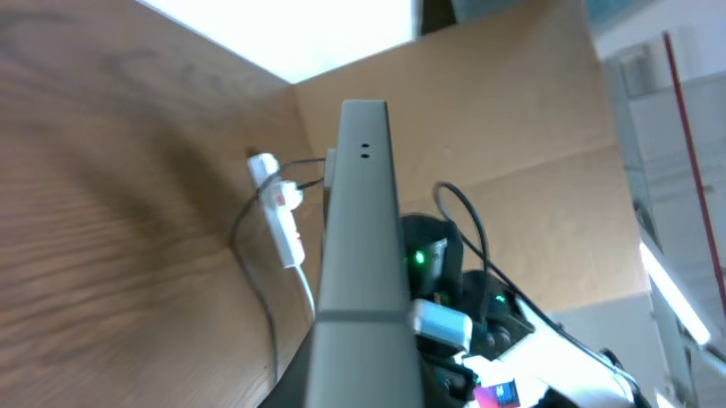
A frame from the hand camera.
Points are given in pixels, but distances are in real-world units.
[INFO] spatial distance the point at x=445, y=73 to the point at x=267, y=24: 19.5 inches
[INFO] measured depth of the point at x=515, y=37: 36.0 inches
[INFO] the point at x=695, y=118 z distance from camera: 101.9 inches
